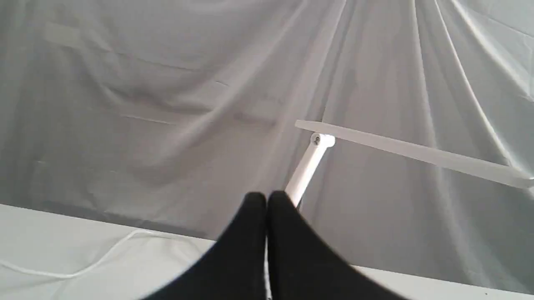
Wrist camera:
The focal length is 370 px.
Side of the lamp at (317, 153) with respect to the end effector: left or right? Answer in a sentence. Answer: Horizontally, the lamp at (317, 153) is offset from the gripper to the right.
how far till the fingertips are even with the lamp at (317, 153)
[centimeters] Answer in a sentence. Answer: The approach-axis offset between the TCP and the lamp at (317, 153) is 37 cm.
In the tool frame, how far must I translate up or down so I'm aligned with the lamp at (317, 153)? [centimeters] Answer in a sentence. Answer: For the arm to point straight at the lamp at (317, 153), its up/down shift in the gripper's own frame is 14 cm down.
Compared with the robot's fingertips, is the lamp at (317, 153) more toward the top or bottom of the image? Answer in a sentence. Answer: The lamp at (317, 153) is closer to the top edge than the robot's fingertips.
